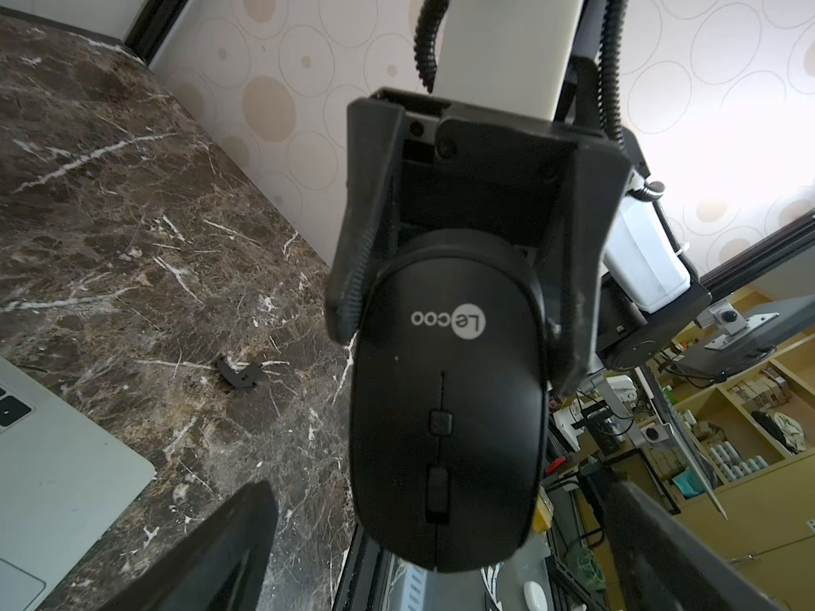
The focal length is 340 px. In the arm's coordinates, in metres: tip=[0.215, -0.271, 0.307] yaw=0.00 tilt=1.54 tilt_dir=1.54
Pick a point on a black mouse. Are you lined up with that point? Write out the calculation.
Black mouse: pixel (446, 423)
Where the gripper would land if it went straight down: (438, 499)
Error right in the picture ≈ -0.012 m (measured in the arm's xy plane; from this camera angle, the point appears right of the landing spot)
Error up in the picture ≈ 0.009 m
Picture right, in the arm's axes = (cos(yaw), sin(yaw)) = (cos(0.00), sin(0.00)) = (1.000, 0.000)
Picture up, in the arm's axes = (-sin(yaw), cos(yaw)) = (0.000, 1.000)
Move = error right × picture right + error up × picture up = -0.012 × (1.000, 0.000) + 0.009 × (0.000, 1.000) = (-0.012, 0.009) m
Goal = tip + move = (0.215, -0.271) + (-0.012, 0.009) = (0.203, -0.262) m
Length of the move = √((-0.012)² + 0.009²) = 0.015 m
Lined up (within 0.02 m)? 0.015 < 0.02, so yes
